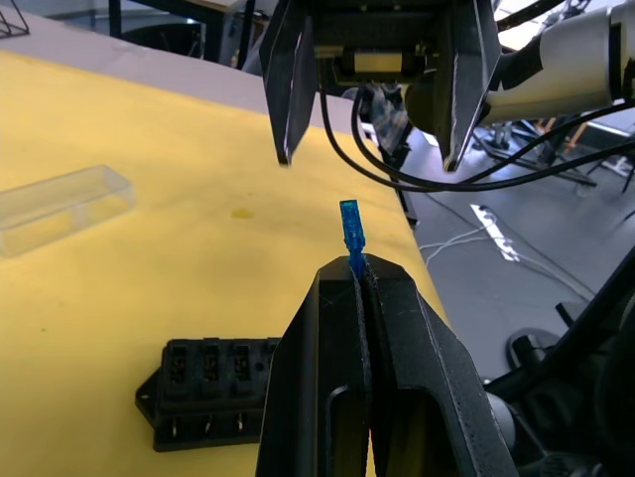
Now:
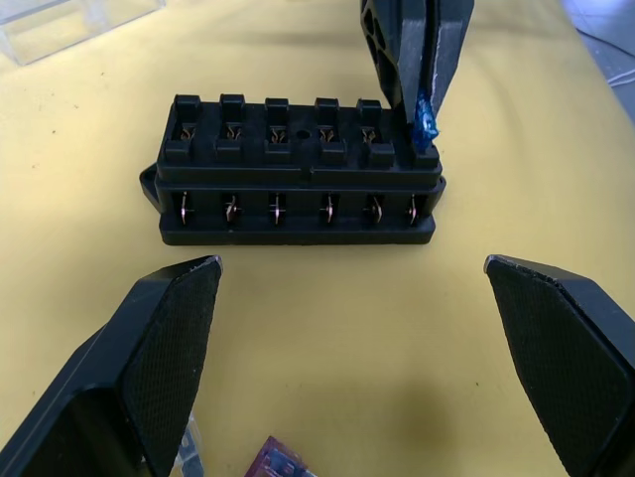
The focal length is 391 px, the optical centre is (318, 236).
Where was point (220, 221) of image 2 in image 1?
[200, 432]
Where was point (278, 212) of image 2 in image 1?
[241, 425]
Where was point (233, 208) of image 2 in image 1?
[210, 425]
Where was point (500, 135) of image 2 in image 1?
hidden
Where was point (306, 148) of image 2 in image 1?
[262, 380]
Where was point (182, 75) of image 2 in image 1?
[151, 279]
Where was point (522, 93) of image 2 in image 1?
hidden
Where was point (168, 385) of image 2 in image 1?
on the gripper
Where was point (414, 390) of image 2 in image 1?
out of view
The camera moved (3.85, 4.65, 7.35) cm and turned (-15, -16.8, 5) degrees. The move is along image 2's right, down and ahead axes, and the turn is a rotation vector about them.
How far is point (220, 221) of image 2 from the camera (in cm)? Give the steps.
Same point in image 1: (200, 432)
Lens distortion: small
Corrected for the turn = (200, 432) rotated by (15, 16.8, -5) degrees = (334, 315)
Disparity in x = 334 − 220 = 114 px
Pixels from centre = 334 − 318 = 16 px
Depth = (focal length × move right − pixels from centre × move ahead) / disparity = (391 × 3.85 − 16 × 7.35) / 114 = (1505.35 − 117.6) / 114 = 1387.75 / 114 = 12.2 cm
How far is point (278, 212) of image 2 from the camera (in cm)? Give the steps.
Same point in image 1: (241, 425)
Lens distortion: small
Corrected for the turn = (241, 425) rotated by (15, 16.8, -5) degrees = (370, 310)
Disparity in y = 310 − 212 = 98 px
Pixels from centre = 310 − 236 = 74 px
Depth = (focal length × move down − pixels from centre × move ahead) / disparity = (391 × 4.65 − 74 × 7.35) / 98 = (1818.15 − 543.9) / 98 = 1274.25 / 98 = 13.0 cm
